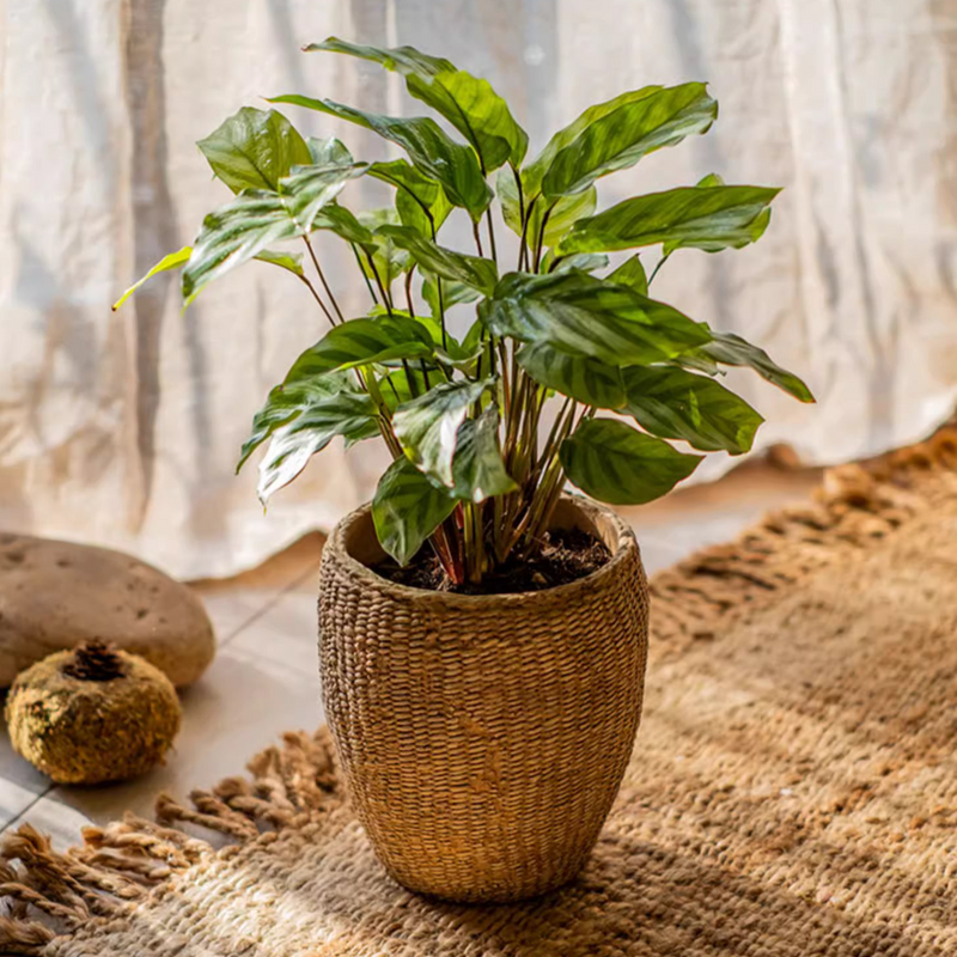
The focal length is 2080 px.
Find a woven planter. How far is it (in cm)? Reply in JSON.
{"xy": [485, 713], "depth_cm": 121.5}
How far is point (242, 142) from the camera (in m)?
1.190
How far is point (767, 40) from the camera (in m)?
1.780
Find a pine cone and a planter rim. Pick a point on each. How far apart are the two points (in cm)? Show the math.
Pine cone: pixel (95, 662), depth ~ 143.6 cm
Planter rim: pixel (483, 598), depth ~ 120.0 cm
Offset in the image plane ~ 27.4 cm
Depth offset = 143.6 - 120.0 = 23.6 cm
Distance = sqrt(offset in the image plane**2 + depth offset**2) = sqrt(27.4**2 + 23.6**2) = 36.2 cm
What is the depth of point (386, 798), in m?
1.265
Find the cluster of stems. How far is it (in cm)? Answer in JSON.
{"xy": [519, 420], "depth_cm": 126.3}
